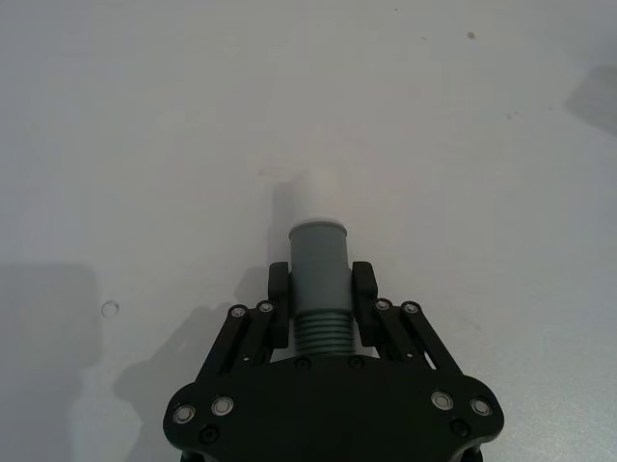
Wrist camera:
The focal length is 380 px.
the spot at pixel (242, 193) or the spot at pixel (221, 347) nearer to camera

the spot at pixel (221, 347)

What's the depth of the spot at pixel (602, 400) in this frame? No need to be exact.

170 millimeters

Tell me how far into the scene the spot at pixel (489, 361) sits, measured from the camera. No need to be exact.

171 millimeters

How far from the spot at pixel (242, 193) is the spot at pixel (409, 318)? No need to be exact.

106 millimeters

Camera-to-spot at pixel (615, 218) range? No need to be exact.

206 millimeters

